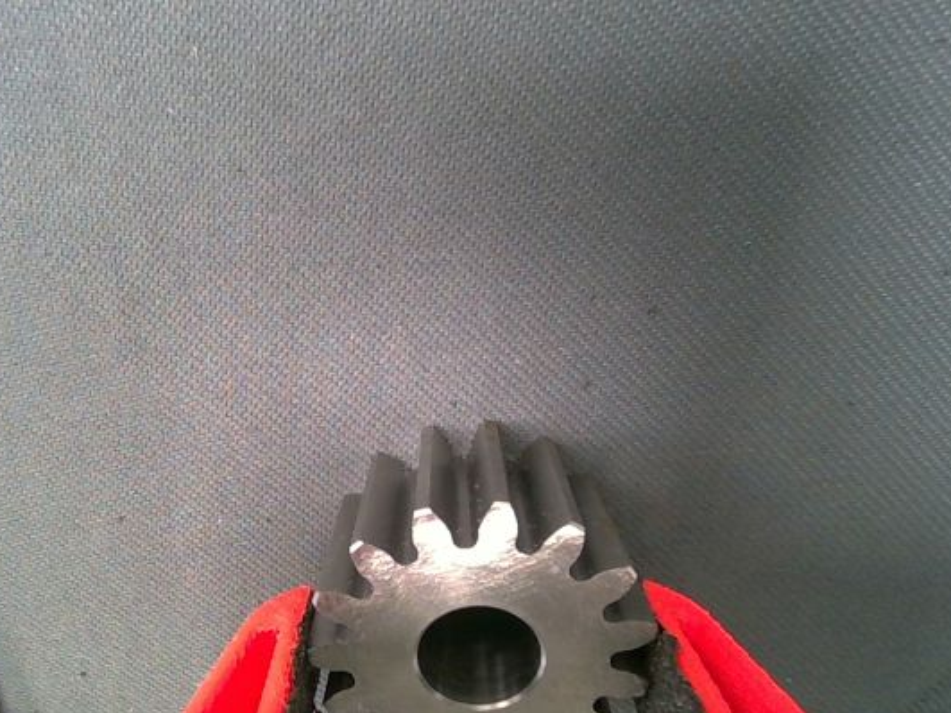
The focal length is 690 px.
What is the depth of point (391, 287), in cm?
9.0
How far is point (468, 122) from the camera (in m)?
0.082
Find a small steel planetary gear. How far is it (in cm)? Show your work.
Position in the image: (459, 661)
Edges: (323, 571), (653, 635)
Span in pixels = √((653 - 323)² + (635 - 571)²) = 336 px
Real span ≈ 4.0 cm
Depth = focal length · real span / span in pixels = 690 · 4.0 / 336 = 8.2 cm
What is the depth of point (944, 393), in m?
0.091
